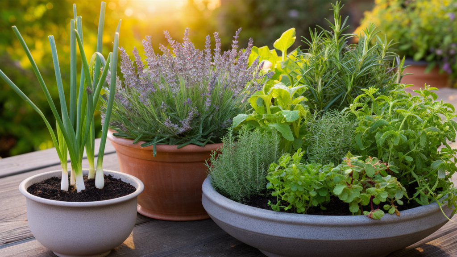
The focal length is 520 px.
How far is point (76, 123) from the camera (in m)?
0.751
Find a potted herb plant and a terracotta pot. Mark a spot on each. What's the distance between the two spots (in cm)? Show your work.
Potted herb plant: pixel (177, 119), depth ≈ 86.4 cm
Terracotta pot: pixel (166, 177), depth ≈ 85.2 cm
Gap in the image plane ≈ 9.6 cm
Depth gap = 86.4 − 85.2 = 1.2 cm
Total distance = √(gap in the image plane² + depth gap²) = √(9.6² + 1.2²) = 9.7 cm
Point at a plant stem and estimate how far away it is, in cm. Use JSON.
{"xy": [109, 109], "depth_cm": 74.2}
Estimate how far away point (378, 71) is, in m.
0.878
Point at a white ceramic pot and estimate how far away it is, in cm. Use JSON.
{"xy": [81, 219], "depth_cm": 70.3}
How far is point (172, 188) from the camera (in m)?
0.857
